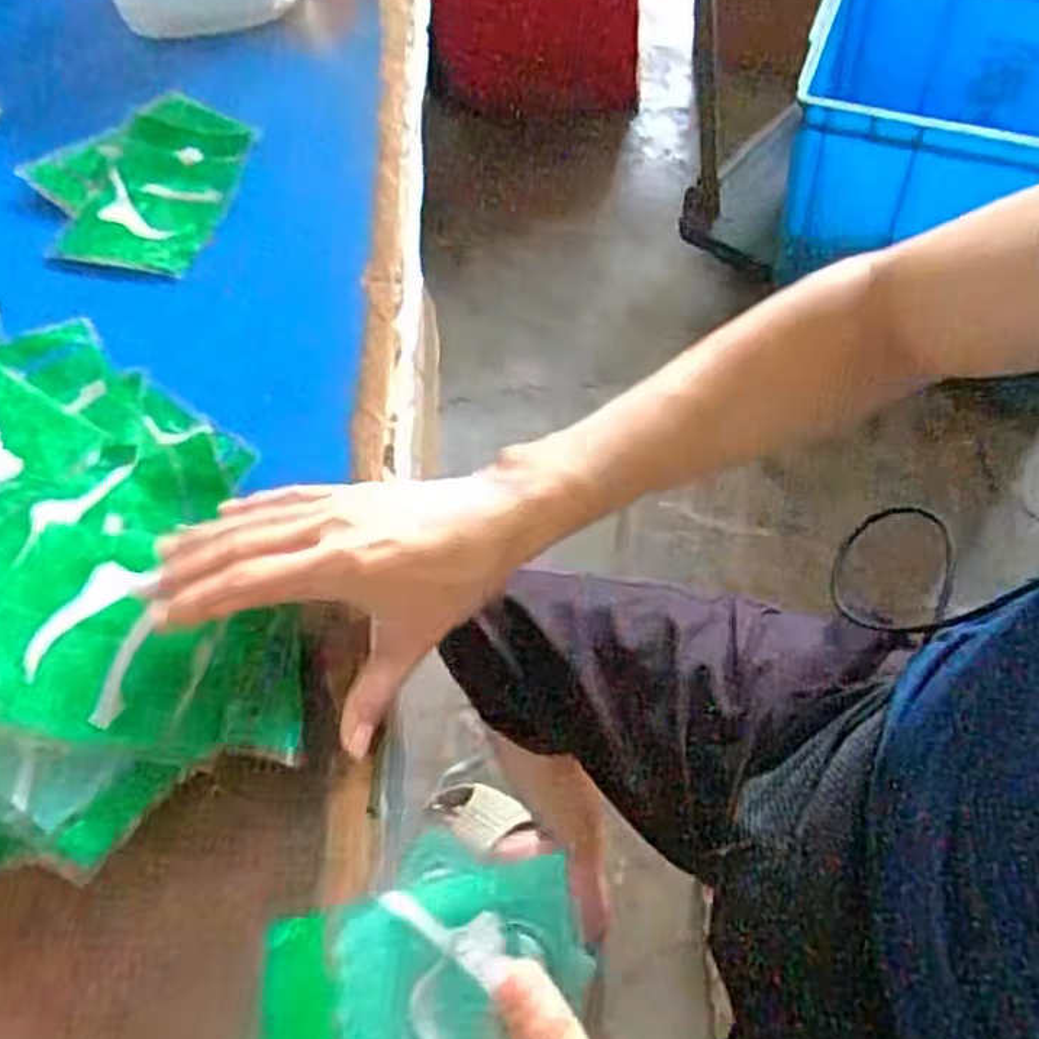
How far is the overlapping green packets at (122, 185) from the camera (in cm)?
63.2
